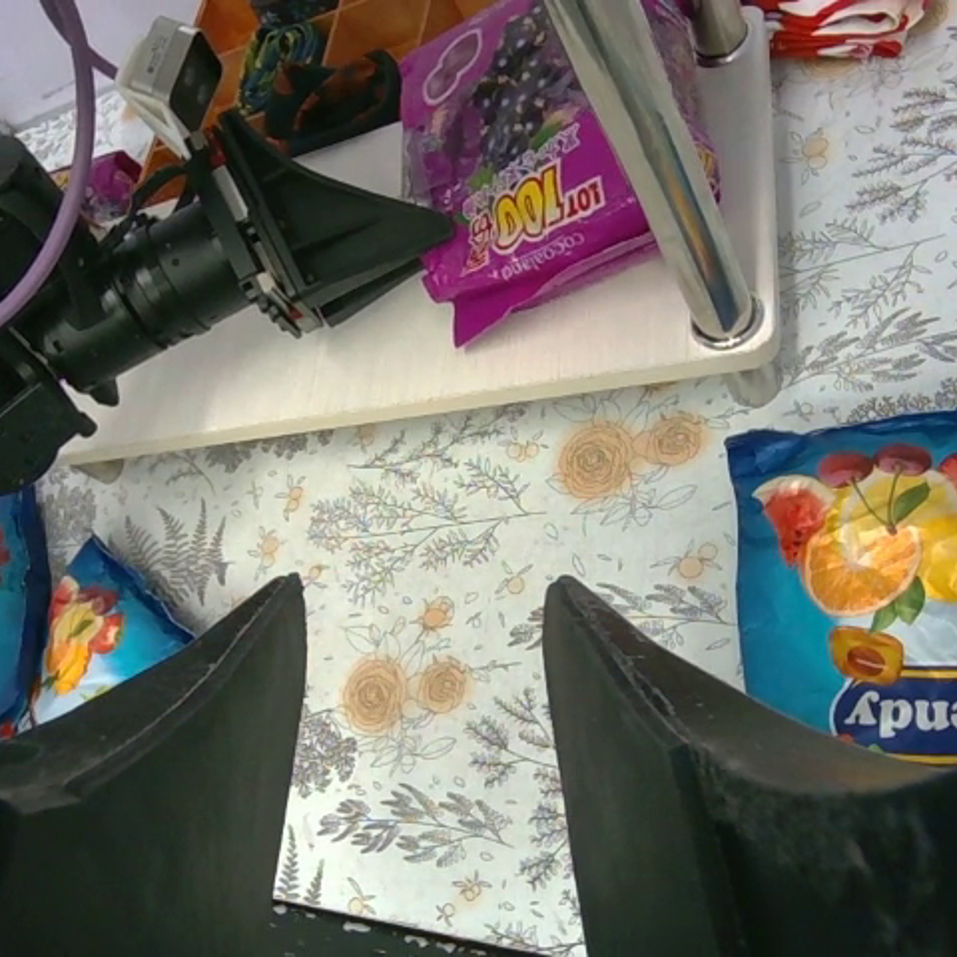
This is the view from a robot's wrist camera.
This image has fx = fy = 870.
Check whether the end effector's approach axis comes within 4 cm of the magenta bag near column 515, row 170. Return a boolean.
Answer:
False
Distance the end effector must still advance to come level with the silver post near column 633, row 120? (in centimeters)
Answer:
17.1
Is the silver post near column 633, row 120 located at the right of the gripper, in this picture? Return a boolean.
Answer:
True
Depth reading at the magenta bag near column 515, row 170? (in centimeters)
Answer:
38.1
